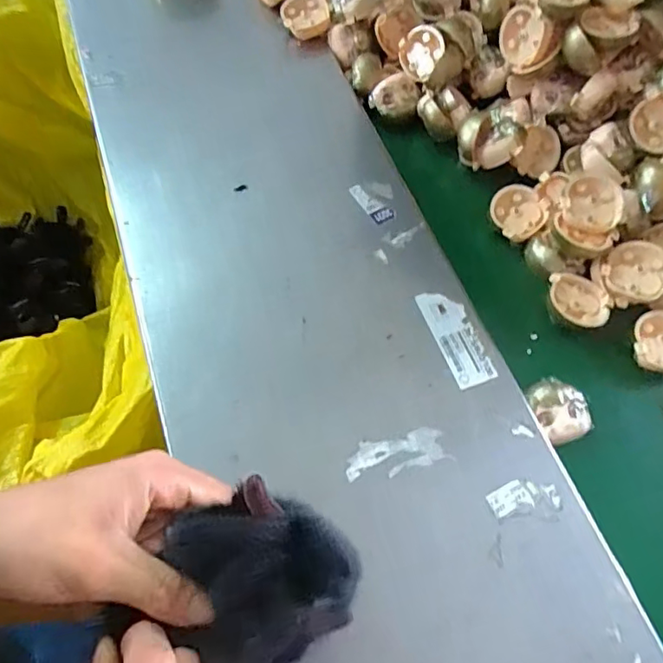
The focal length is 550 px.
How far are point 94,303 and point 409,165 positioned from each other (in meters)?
0.568

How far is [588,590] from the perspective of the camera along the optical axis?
33.9 centimetres

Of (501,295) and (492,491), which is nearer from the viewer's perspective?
(492,491)

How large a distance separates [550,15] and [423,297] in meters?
0.276

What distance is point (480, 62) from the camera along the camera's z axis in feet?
1.670

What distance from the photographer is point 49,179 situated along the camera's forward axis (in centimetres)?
87.8

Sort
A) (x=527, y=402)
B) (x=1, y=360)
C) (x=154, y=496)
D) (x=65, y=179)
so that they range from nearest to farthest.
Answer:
(x=154, y=496)
(x=527, y=402)
(x=1, y=360)
(x=65, y=179)

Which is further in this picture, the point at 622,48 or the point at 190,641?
the point at 622,48

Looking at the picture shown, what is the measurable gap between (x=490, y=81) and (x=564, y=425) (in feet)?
1.062

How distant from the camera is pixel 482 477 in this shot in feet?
1.192

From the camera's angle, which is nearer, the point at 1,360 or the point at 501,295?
the point at 501,295

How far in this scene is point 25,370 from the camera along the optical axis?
518mm

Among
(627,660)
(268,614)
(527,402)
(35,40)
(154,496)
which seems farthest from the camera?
(35,40)

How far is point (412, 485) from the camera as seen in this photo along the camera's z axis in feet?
1.184

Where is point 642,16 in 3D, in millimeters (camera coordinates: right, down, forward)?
(266, -269, 441)

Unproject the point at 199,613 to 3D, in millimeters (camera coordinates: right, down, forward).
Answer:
(-60, 129, 266)

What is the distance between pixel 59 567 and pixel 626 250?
435mm

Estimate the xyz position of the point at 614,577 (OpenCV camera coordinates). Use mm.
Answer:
(173, 149, 344)

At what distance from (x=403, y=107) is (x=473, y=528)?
0.374 m

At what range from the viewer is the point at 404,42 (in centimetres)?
51.3

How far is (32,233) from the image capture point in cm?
84.0

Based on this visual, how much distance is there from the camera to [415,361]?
0.399 meters

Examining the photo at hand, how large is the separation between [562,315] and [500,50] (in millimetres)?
259
